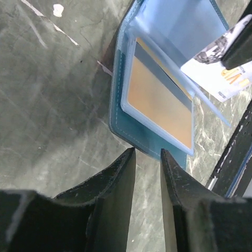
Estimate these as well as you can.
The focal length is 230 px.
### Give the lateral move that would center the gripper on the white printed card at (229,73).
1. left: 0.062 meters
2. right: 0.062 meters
2

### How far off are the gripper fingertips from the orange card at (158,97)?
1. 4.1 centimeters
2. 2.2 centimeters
1

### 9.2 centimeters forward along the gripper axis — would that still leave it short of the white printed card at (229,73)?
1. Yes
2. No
2

